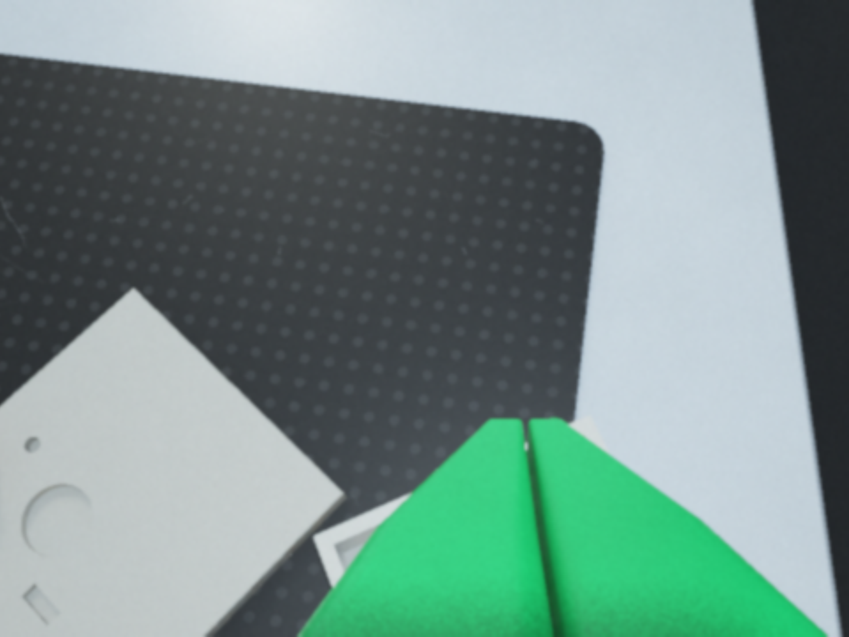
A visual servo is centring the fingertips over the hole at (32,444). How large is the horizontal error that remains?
Approximately 18.5 cm
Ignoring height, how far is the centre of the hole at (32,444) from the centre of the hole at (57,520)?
Approximately 3.1 cm
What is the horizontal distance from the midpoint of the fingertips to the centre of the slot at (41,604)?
Approximately 16.6 cm
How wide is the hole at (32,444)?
Approximately 0.6 cm
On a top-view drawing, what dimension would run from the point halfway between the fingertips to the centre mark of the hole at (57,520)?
Approximately 16.6 cm
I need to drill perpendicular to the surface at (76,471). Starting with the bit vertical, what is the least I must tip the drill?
Approximately 0°
